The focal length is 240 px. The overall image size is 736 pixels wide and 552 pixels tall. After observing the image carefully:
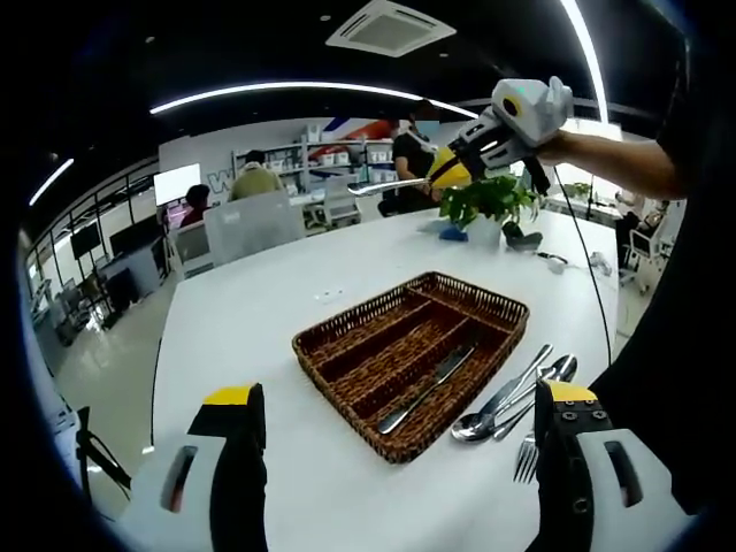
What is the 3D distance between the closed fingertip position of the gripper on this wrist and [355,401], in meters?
0.165

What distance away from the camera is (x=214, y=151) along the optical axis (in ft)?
9.612

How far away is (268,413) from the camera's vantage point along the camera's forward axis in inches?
10.94

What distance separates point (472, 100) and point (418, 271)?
502.4 centimetres

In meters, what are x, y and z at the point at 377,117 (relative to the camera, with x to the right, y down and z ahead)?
(-0.263, -3.410, 4.192)

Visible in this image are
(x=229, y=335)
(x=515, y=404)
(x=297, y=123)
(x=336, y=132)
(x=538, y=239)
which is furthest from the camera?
(x=336, y=132)

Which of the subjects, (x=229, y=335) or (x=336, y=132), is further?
(x=336, y=132)

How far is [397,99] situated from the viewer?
13.363 ft

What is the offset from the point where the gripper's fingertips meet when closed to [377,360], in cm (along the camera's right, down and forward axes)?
(-1.8, 7.4, 25.0)

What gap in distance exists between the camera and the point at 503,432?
23.8 cm

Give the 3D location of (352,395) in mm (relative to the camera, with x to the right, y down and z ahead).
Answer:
(-54, 159, 314)

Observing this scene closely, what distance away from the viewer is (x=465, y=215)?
0.785m

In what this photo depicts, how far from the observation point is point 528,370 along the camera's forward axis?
0.324 m

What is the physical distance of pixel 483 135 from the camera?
0.238 m

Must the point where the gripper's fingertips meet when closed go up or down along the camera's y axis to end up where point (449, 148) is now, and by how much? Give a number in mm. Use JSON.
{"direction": "up", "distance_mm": 214}

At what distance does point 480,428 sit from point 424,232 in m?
0.881

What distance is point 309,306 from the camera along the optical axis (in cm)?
53.7

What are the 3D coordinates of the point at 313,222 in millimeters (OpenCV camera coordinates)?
(-877, -683, 2610)

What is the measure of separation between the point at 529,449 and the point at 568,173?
4814mm

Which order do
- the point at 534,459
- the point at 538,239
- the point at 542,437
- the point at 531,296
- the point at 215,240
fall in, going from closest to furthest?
the point at 542,437, the point at 534,459, the point at 531,296, the point at 538,239, the point at 215,240

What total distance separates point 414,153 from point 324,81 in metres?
2.932

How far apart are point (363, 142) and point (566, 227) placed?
4085 mm

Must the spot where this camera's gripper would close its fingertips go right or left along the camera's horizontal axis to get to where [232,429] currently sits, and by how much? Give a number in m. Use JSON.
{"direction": "left", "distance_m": 0.052}

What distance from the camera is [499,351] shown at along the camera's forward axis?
0.309m

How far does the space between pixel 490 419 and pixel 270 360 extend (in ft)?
1.193

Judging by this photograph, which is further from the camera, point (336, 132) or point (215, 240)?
point (336, 132)

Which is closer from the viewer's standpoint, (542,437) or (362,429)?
(542,437)
